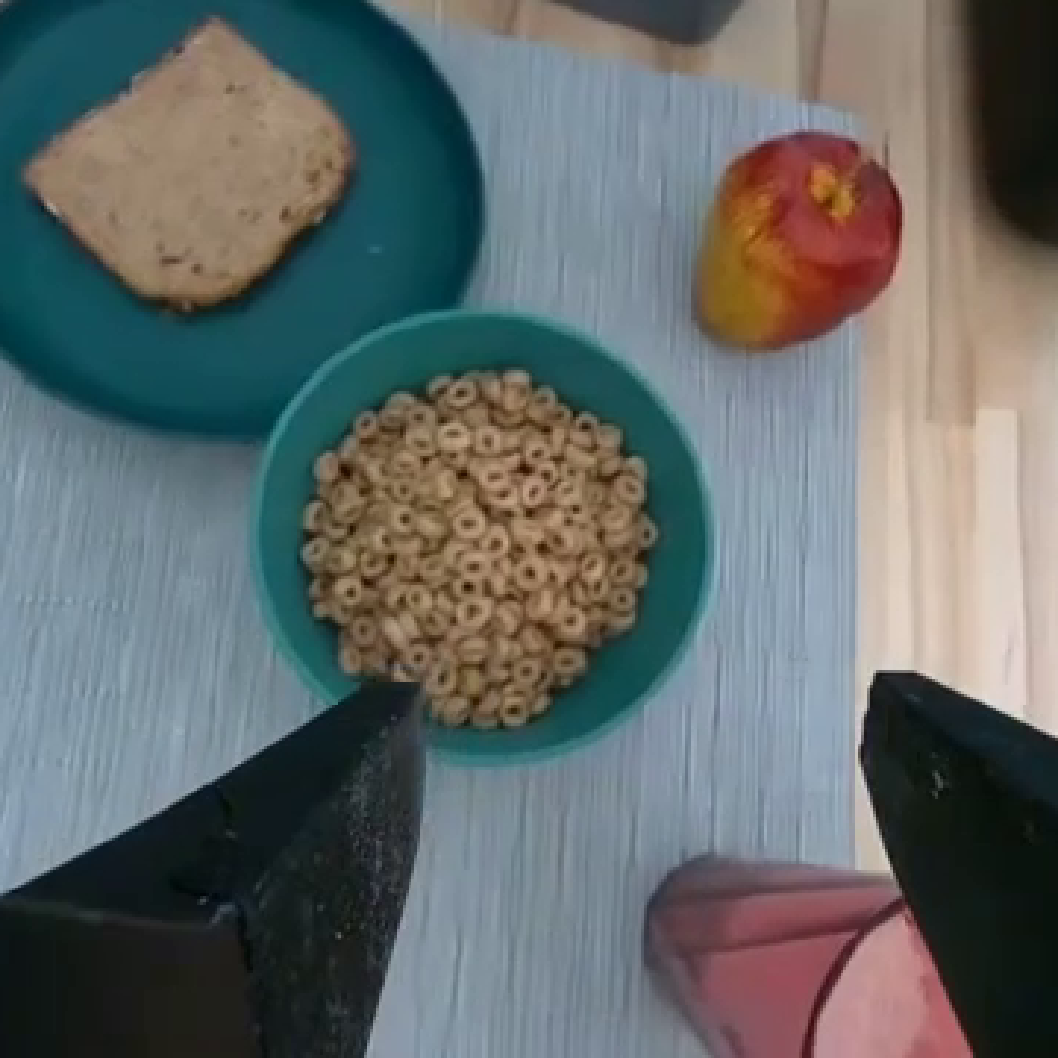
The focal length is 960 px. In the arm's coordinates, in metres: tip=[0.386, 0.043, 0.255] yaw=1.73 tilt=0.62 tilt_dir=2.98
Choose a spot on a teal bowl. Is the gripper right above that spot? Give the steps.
Teal bowl: at (445, 342)
Spot straight below the gripper: (434, 743)
Error right in the image ≈ -0.007 m
Error up in the image ≈ 0.134 m
Image right, in the arm's axes = (cos(yaw), sin(yaw)) = (cos(1.73), sin(1.73)) = (-0.159, 0.987)
Image up, in the arm's axes = (-sin(yaw), cos(yaw)) = (-0.987, -0.159)
Move = error right × image right + error up × image up = -0.007 × (-0.159, 0.987) + 0.134 × (-0.987, -0.159) = (-0.131, -0.028) m
Target = tip + move = (0.386, 0.043) + (-0.131, -0.028) = (0.255, 0.015) m
Length of the move = √((-0.131)² + (-0.028)²) = 0.134 m
Lined up (within 0.02 m)? 0.134 ≥ 0.02, so no
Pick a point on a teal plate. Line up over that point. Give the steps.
Teal plate: at (198, 371)
Spot straight below the gripper: (434, 743)
Error right in the image ≈ -0.094 m
Error up in the image ≈ 0.135 m
Image right, in the arm's axes = (cos(yaw), sin(yaw)) = (cos(1.73), sin(1.73)) = (-0.159, 0.987)
Image up, in the arm's axes = (-sin(yaw), cos(yaw)) = (-0.987, -0.159)
Move = error right × image right + error up × image up = -0.094 × (-0.159, 0.987) + 0.135 × (-0.987, -0.159) = (-0.118, -0.114) m
Target = tip + move = (0.386, 0.043) + (-0.118, -0.114) = (0.268, -0.071) m
Length of the move = √((-0.118)² + (-0.114)²) = 0.164 m
Lined up already (within 0.02 m)? 0.164 ≥ 0.02, so no
